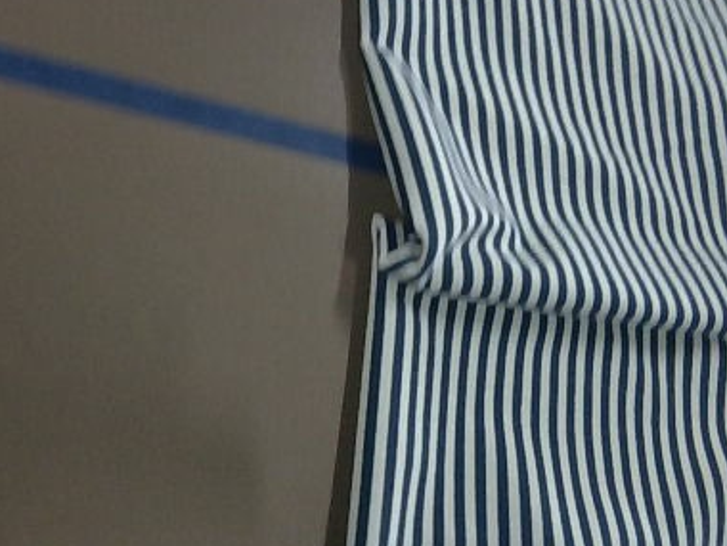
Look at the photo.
How far does the camera sit from the spot at pixel (163,148) in cm? A rough figure will do. Number only. Answer: 24
Which has more distance from the camera: the spot at pixel (287,355) or the spot at pixel (572,207)? Answer: spot at pixel (572,207)
quick check: the spot at pixel (722,297) or the spot at pixel (381,428) closer to cam? Answer: spot at pixel (381,428)
From this vantage point, how far off is the spot at pixel (87,175) in cm? A rough figure will do. Number only. Answer: 23
